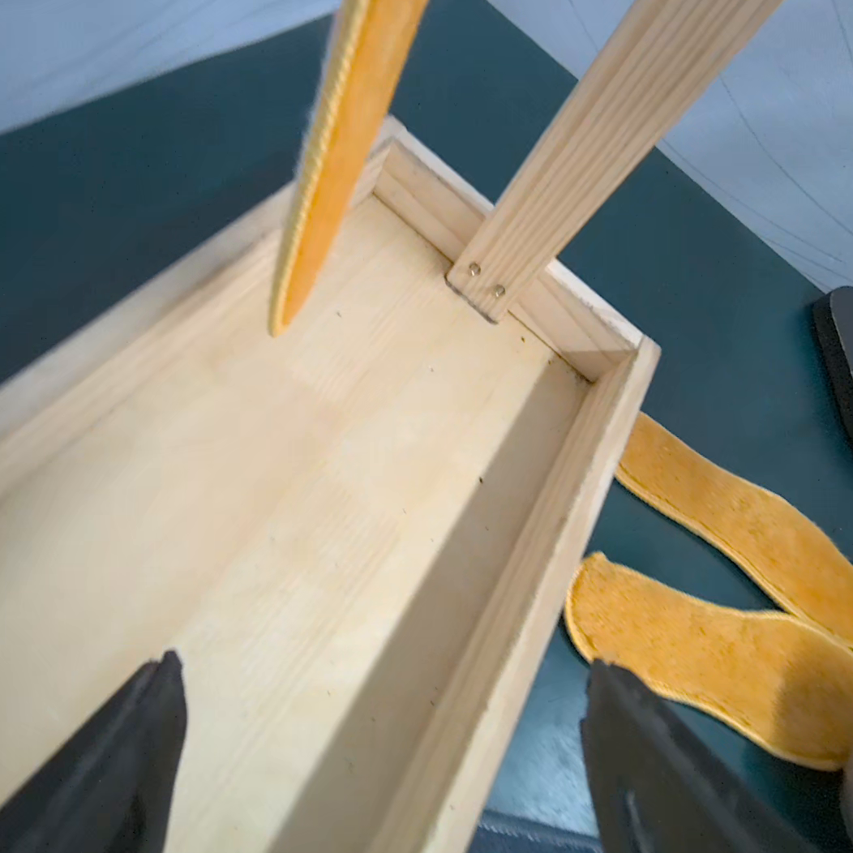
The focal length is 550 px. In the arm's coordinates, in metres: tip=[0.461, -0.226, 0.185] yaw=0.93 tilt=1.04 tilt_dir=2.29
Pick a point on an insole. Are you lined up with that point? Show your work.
Insole: pixel (749, 666)
Going straight down, the gripper lands at: (255, 719)
Gap right in the picture ≈ 0.286 m
Gap up in the picture ≈ 0.026 m
Picture right, in the arm's axes = (cos(yaw), sin(yaw)) = (cos(0.93), sin(0.93)) = (0.598, 0.802)
Picture up, in the arm's axes = (-sin(yaw), cos(yaw)) = (-0.802, 0.598)
Move = gap right · picture right + gap up · picture up = 0.286 · (0.598, 0.802) + 0.026 · (-0.802, 0.598) = (0.150, 0.245) m
Target = tip + move = (0.461, -0.226) + (0.150, 0.245) = (0.611, 0.019) m
Length of the move = √(0.150² + 0.245²) = 0.287 m
Lined up (within 0.02 m)? 0.287 ≥ 0.02, so no
